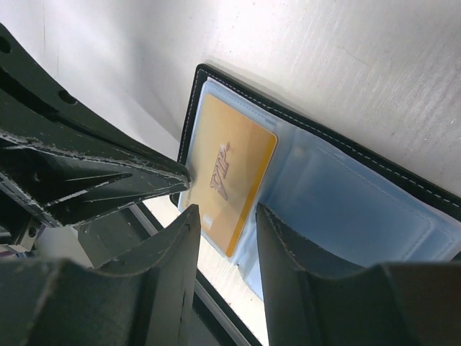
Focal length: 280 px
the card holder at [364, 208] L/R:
right
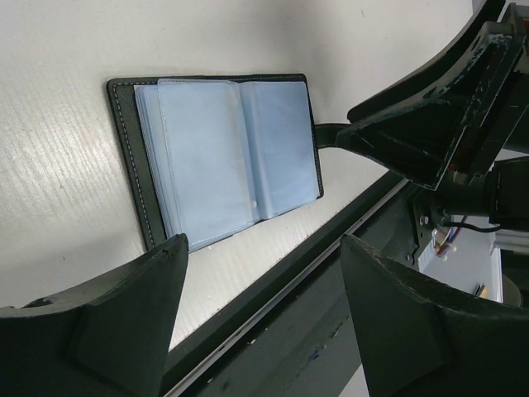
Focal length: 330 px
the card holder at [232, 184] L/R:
left
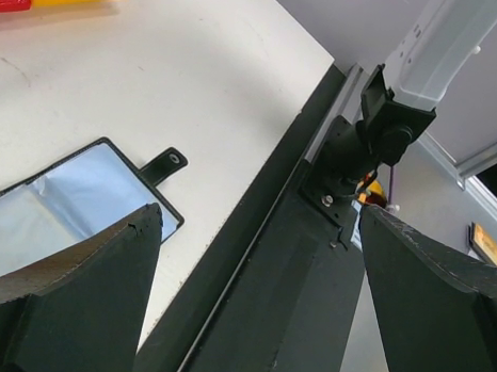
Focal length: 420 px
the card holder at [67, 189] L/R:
left
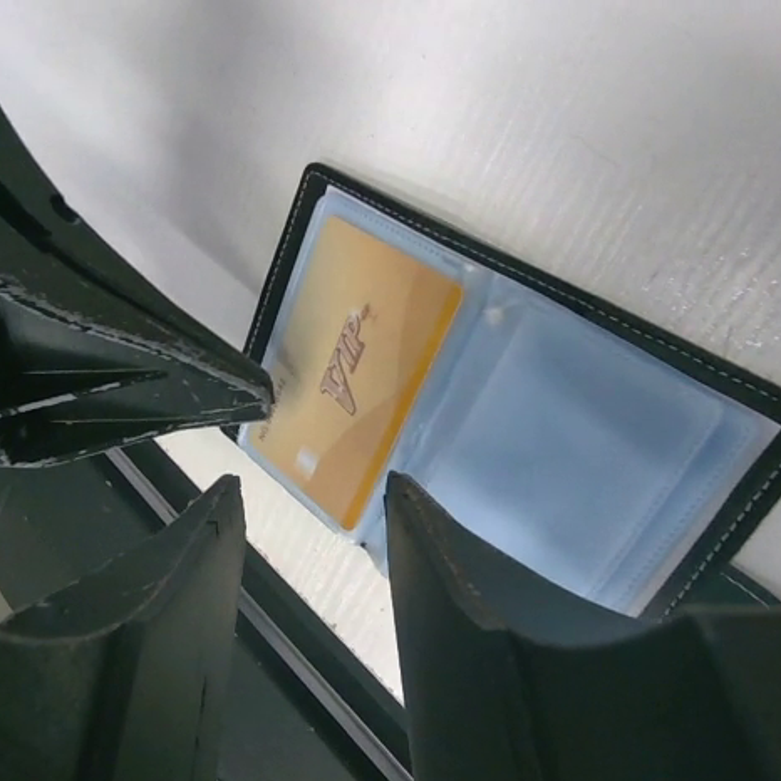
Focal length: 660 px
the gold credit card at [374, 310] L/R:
right
